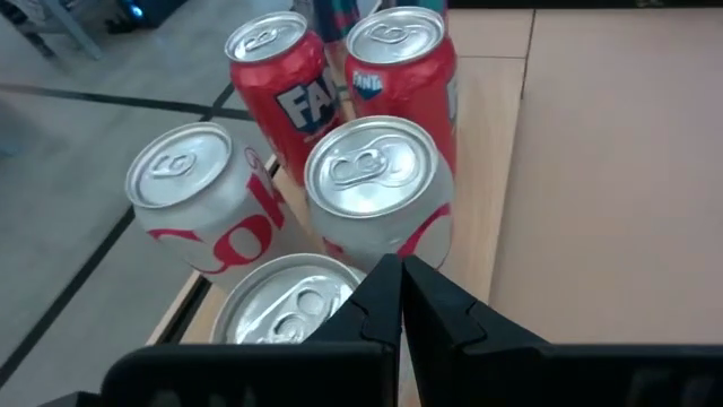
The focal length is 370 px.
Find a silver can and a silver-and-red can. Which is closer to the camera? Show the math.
Silver can: pixel (289, 295), depth ≈ 13.7 cm
Silver-and-red can: pixel (209, 205), depth ≈ 16.5 cm
Compare the depths: 13.7 < 16.5
Closer to the camera: silver can
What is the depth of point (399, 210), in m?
0.129
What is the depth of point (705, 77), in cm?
33.1
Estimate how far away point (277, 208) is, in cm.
19.7
